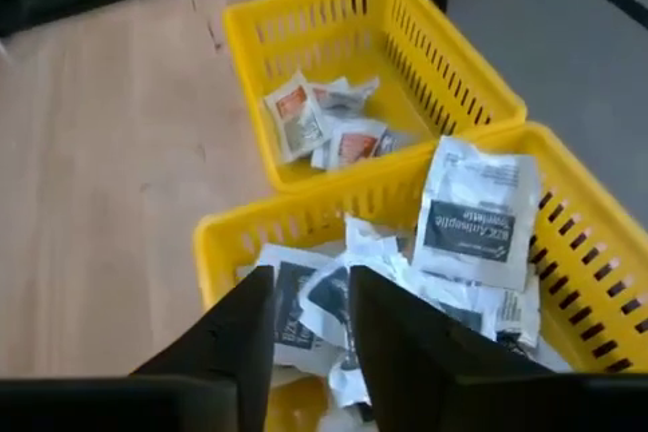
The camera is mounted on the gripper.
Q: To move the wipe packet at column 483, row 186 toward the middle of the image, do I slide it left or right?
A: left
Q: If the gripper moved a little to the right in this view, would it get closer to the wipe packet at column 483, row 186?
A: yes
